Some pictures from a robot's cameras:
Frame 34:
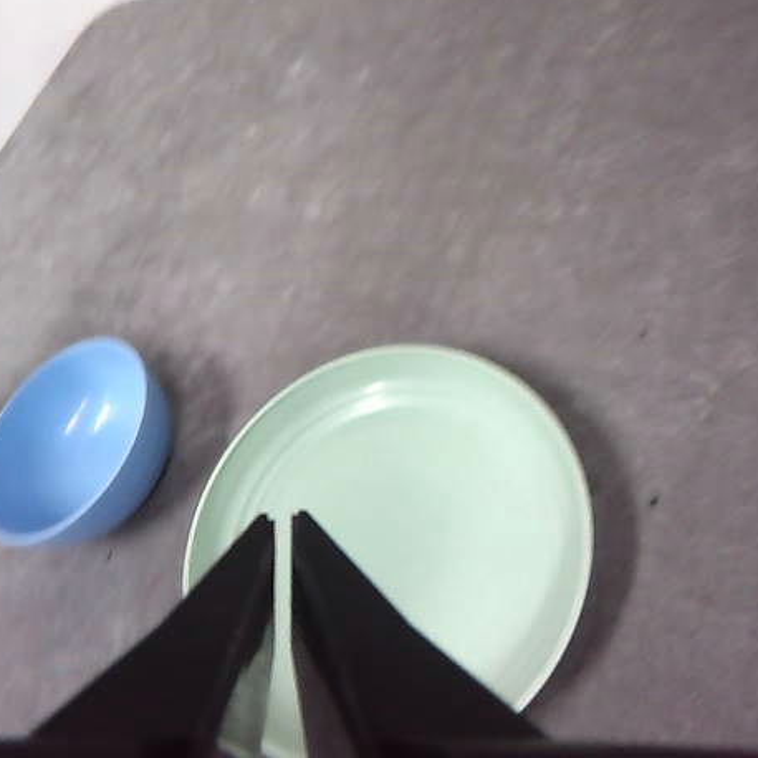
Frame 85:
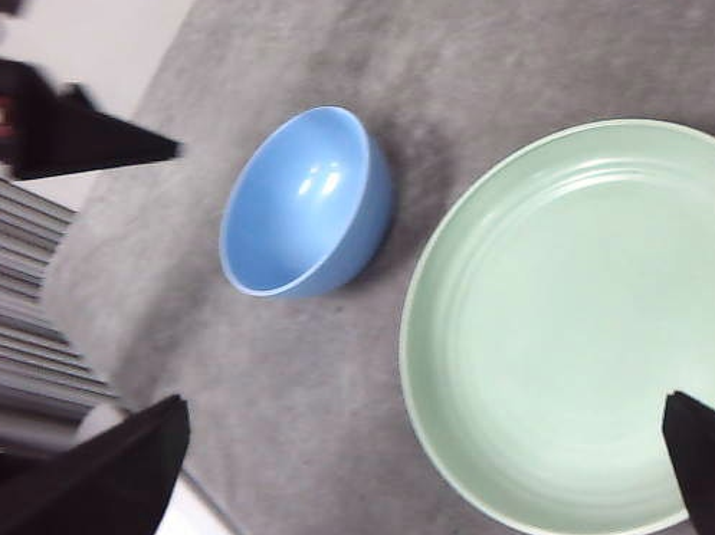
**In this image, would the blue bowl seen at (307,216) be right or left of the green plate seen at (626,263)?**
left

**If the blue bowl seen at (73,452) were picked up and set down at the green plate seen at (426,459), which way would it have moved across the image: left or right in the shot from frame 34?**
right

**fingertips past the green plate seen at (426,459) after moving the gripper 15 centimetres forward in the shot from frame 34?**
nope

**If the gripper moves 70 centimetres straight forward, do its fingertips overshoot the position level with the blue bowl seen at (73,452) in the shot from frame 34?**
yep

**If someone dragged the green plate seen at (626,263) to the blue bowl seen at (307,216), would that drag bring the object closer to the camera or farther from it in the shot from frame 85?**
farther

